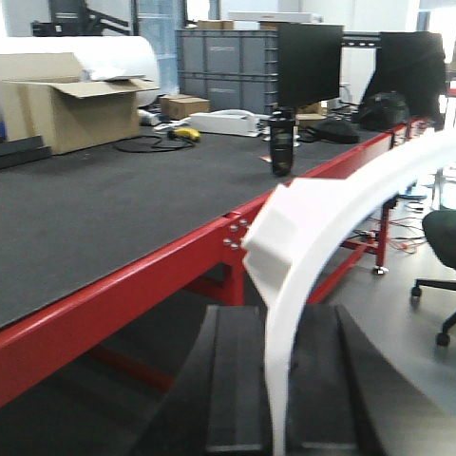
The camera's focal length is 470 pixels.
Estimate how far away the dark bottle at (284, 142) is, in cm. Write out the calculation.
Actual size ≈ 7.7 cm
Edges: (269, 142), (294, 142)
Size in pixels = 294 - 269 = 25 px
Depth = focal length · actual size / size in pixels = 470 · 7.7 / 25 = 144.8 cm
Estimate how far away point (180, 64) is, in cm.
236.6
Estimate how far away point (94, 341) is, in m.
0.799
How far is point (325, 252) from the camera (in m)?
0.091
